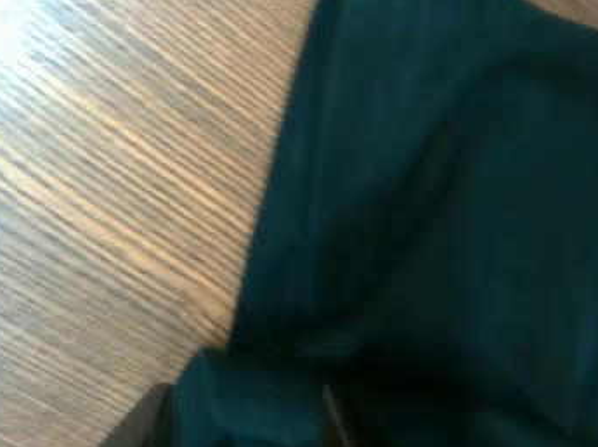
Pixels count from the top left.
- the limp black fabric garment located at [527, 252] less than 30 centimeters from the end effector fingertips
Answer yes or no.
- yes
